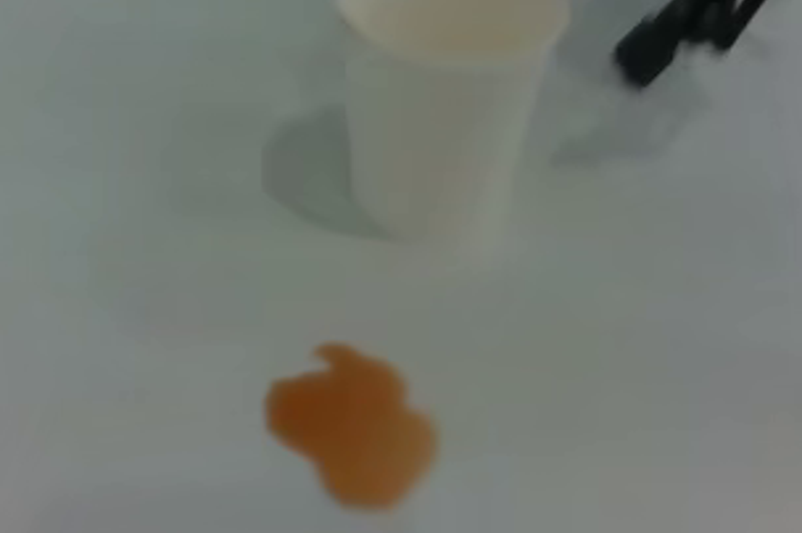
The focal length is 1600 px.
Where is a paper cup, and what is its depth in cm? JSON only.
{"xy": [457, 22], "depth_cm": 52.4}
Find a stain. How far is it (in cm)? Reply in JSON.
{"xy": [346, 418], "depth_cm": 47.5}
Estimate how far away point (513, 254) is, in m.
0.534
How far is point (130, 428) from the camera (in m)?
0.469
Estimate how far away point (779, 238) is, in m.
0.546
